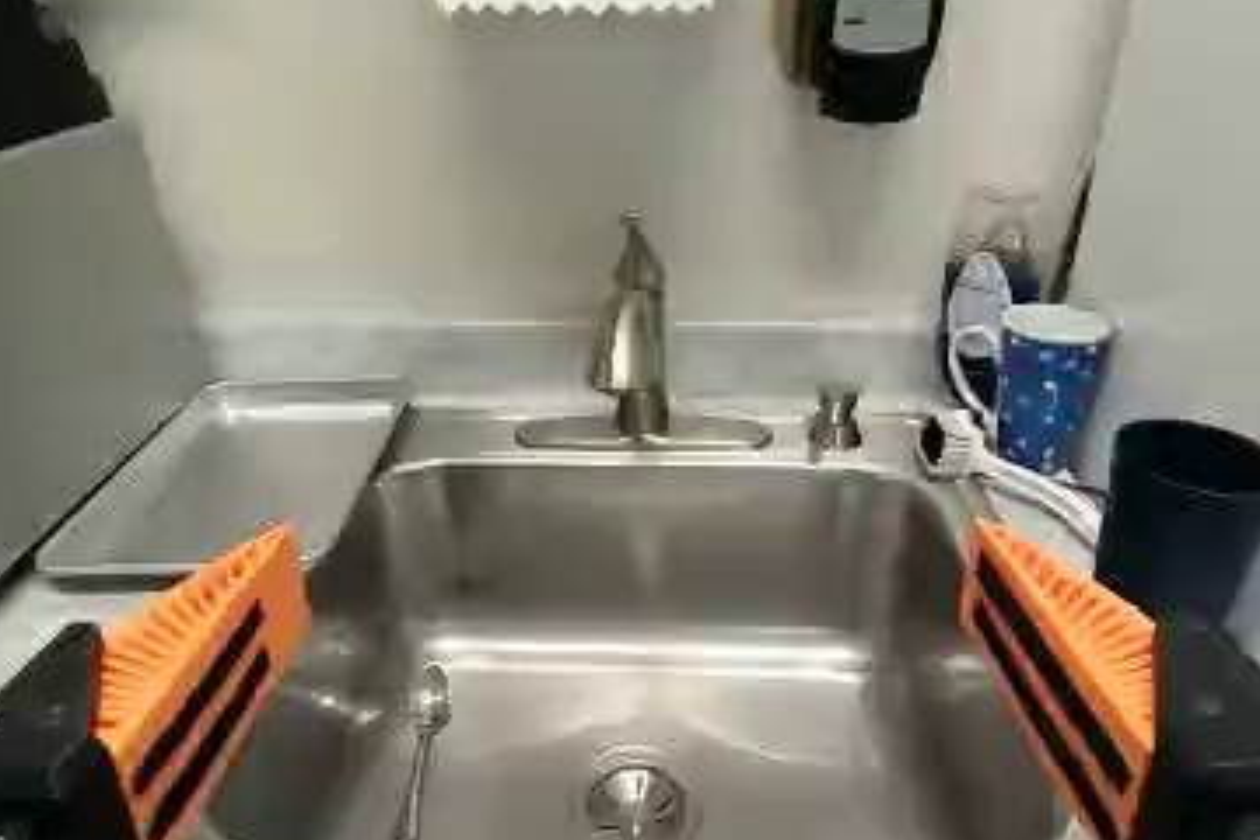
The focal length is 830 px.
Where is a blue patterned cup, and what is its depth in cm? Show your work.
Position in the image: (1055, 386)
Endpoints: (1037, 472), (1061, 305)
Apparent size = √((1061 - 1037)² + (472 - 305)²) = 169 px
Physical size ≈ 15.4 cm
Depth = focal length × physical size / apparent size = 830 × 15.4 / 169 = 75.6 cm
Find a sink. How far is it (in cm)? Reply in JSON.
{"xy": [628, 621], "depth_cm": 85.9}
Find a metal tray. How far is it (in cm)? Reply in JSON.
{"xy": [229, 484], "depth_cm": 78.6}
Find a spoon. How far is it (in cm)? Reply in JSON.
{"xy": [421, 764], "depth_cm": 74.3}
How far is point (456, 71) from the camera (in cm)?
81.8
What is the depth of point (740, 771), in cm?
74.4
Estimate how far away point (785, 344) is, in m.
0.903
